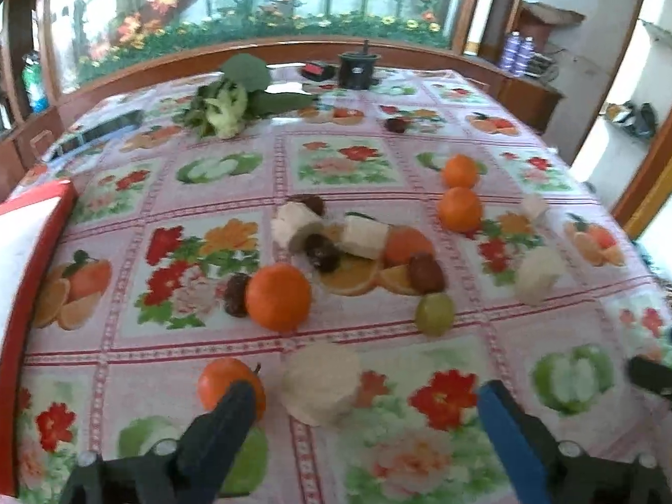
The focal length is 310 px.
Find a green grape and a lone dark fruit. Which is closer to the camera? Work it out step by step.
Green grape: at (434, 313), depth: about 16.8 cm
Lone dark fruit: at (396, 124), depth: about 32.5 cm
Depths: 16.8 < 32.5
Closer to the camera: green grape
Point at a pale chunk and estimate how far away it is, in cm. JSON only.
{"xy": [320, 384], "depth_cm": 12.6}
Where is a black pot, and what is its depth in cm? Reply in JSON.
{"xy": [358, 70], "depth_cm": 39.7}
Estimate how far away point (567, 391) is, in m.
0.167
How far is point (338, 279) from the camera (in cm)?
19.5
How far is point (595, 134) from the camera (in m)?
0.881
